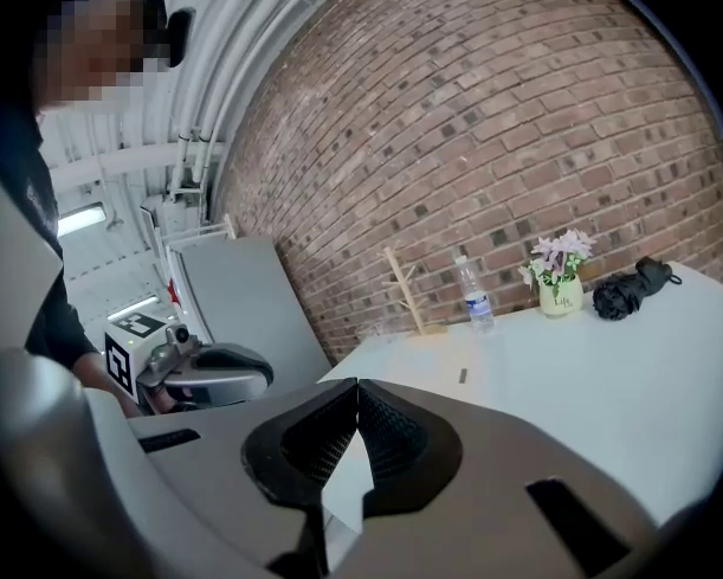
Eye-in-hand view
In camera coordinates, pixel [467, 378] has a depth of 33.8 cm.
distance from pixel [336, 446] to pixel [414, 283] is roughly 60.8 cm
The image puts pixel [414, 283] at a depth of 64.1 cm.
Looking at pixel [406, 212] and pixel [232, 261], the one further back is pixel [232, 261].
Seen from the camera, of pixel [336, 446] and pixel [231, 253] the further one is pixel [231, 253].
